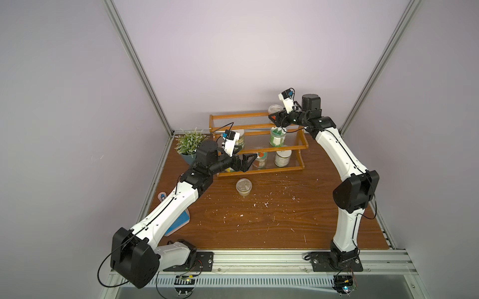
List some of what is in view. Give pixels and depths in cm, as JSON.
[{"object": "clear cup yellow seeds", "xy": [244, 186], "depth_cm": 90.8}, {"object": "white lid text jar", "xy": [282, 157], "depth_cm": 97.7}]
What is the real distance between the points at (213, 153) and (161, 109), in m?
0.737
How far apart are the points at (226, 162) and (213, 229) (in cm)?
39.0
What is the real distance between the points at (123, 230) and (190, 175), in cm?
21.4
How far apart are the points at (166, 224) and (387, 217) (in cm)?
103.2
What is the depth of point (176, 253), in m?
0.578
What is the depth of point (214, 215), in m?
0.880
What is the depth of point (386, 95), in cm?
101.4
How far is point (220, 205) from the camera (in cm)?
90.5
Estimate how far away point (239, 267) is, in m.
0.741
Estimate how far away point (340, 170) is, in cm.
55.2
